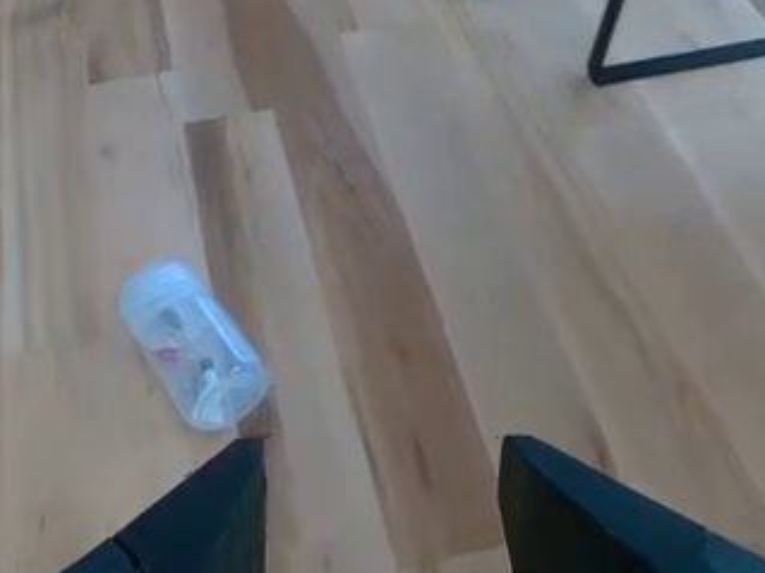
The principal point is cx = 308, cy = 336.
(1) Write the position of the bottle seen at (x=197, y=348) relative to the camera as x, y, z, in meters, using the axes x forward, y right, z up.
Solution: (0.293, -0.047, -0.005)
